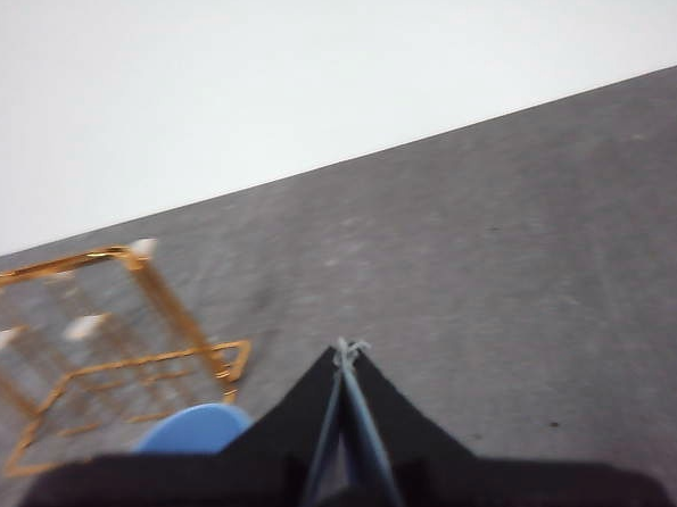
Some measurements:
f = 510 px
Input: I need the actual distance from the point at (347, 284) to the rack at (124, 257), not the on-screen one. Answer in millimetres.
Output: 236 millimetres.
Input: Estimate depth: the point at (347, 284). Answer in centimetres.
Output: 54.4 centimetres.
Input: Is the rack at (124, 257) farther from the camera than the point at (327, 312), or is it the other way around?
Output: The point at (327, 312).
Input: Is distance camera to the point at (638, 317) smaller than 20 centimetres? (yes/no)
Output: No.
